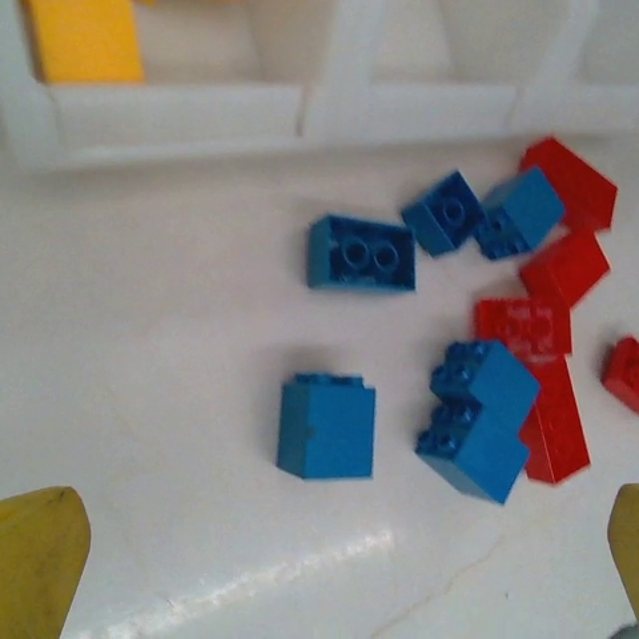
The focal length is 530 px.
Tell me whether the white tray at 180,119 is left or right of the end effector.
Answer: left
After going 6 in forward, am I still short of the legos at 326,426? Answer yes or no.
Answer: no
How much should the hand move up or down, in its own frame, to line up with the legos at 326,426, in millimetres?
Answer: down by 60
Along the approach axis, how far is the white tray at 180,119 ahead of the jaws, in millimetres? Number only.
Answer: 132
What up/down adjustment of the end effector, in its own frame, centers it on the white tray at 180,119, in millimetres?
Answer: up by 55
